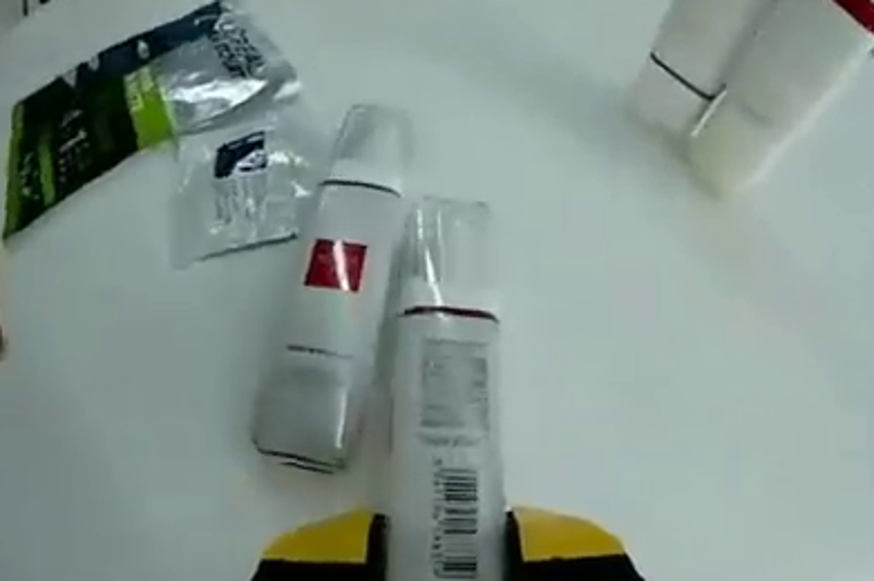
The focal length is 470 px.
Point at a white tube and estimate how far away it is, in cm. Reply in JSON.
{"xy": [448, 486], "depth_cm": 10.9}
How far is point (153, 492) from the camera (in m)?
0.121
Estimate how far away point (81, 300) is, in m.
0.142
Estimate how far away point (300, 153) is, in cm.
18.3
